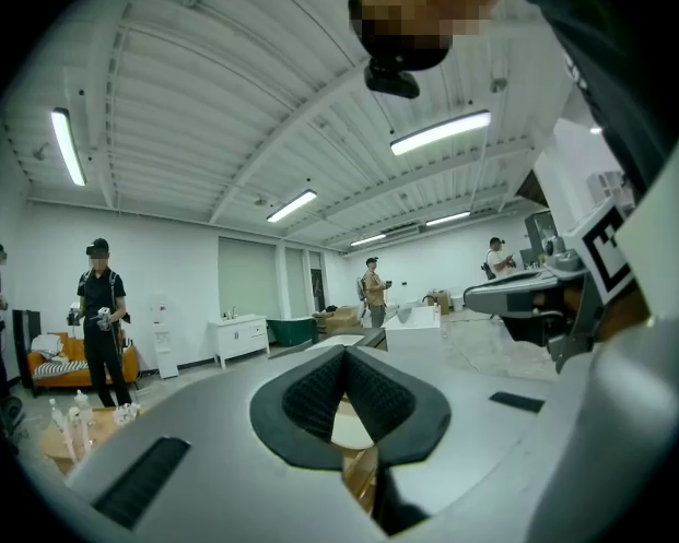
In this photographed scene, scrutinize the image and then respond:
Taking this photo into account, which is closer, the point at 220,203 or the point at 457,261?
the point at 220,203

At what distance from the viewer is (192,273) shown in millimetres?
2417

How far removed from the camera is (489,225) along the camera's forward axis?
12.533ft

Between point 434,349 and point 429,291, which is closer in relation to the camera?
point 434,349

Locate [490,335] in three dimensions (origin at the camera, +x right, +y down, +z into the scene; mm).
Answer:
(2372, 1037, 1976)

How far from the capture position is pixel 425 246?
487.2cm

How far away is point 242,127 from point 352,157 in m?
1.40

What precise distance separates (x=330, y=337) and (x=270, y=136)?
209.7cm

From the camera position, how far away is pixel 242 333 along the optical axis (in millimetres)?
2617

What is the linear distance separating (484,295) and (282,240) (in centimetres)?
449.2

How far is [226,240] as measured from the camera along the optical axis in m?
3.10

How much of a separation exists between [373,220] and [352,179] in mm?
1880

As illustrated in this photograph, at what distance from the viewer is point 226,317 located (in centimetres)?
277.9

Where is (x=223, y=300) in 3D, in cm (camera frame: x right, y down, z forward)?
(-228.0, 59.1, 286.9)

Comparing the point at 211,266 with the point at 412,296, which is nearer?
the point at 211,266

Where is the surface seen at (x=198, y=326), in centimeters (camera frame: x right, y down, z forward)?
(-247.3, 97.3, 233.4)

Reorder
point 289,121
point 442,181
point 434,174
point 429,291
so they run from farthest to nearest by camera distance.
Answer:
point 429,291 > point 442,181 > point 434,174 > point 289,121

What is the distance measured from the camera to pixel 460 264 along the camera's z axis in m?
4.31

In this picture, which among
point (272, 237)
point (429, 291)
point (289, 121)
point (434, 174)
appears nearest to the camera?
point (289, 121)

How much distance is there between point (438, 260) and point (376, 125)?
4.36 m

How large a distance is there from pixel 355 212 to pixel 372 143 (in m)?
1.94

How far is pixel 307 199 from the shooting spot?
228.1cm

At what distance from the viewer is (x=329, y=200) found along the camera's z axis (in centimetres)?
302.2
